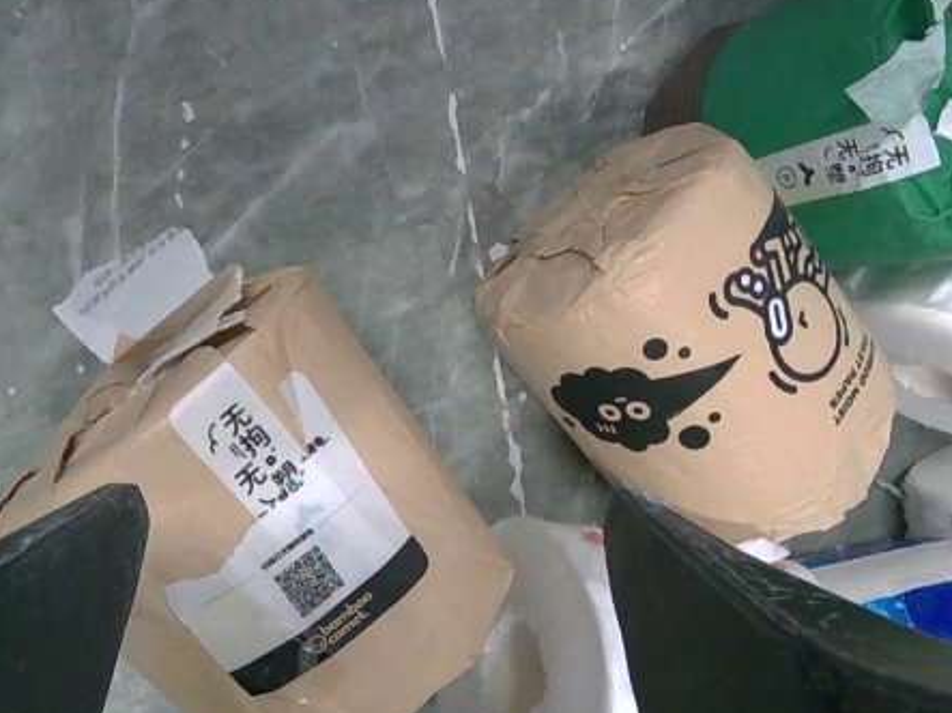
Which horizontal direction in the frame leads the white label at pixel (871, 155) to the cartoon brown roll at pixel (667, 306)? left
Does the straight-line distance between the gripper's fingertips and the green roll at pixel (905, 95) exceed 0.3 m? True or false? false
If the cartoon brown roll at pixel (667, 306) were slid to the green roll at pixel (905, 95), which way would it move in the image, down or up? up
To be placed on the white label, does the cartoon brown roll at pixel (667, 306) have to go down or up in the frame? up
